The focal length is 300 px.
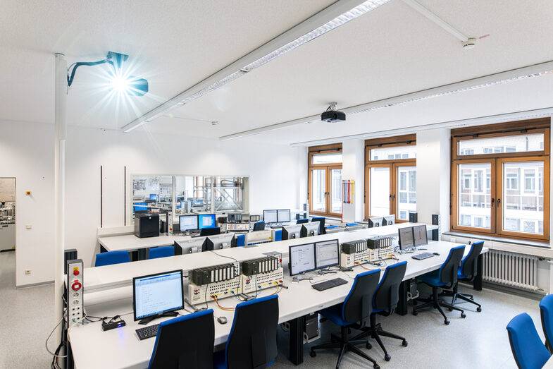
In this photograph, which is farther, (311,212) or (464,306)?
(311,212)

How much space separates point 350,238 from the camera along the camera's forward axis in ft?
14.6

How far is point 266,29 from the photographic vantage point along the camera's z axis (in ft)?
7.09

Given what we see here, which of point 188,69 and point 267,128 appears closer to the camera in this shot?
point 188,69

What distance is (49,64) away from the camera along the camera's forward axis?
2744 millimetres

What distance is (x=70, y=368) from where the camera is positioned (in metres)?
2.35

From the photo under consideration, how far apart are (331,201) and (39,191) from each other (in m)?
6.88

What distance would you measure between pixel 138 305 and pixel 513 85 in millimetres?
4412

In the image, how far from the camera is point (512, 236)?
5414mm

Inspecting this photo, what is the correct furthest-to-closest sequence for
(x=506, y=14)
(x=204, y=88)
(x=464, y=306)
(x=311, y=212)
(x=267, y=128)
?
(x=311, y=212)
(x=267, y=128)
(x=464, y=306)
(x=204, y=88)
(x=506, y=14)

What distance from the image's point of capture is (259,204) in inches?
336

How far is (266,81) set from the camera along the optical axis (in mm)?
3293

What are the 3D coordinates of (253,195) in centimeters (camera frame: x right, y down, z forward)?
(-65, 31, 838)

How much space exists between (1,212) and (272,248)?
8.16m

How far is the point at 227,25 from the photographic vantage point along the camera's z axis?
210cm

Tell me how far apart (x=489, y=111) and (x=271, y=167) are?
5.41 meters

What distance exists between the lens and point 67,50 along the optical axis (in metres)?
2.47

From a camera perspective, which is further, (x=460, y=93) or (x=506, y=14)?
(x=460, y=93)

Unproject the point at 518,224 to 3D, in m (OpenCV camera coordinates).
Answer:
(4.34, 0.72, 5.39)

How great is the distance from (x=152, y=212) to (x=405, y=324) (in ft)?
17.7

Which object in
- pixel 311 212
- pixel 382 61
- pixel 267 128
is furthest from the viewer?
pixel 311 212

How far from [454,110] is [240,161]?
5133mm

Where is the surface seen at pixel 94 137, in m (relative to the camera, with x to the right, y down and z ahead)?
(-3.65, -0.95, 6.03)
